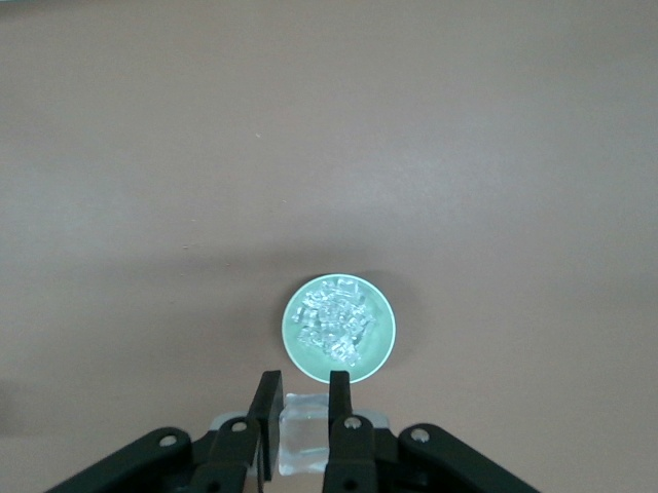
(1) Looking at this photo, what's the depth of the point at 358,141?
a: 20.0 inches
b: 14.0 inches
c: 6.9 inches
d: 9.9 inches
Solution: a
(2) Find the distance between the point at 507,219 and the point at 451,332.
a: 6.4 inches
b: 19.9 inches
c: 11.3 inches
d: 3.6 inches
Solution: a
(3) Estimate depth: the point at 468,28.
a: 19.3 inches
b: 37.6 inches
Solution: a
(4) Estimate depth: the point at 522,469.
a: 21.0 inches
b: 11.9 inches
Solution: a
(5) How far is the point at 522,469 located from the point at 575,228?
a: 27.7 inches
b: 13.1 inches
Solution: b
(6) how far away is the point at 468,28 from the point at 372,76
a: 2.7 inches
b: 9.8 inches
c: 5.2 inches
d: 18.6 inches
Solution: c
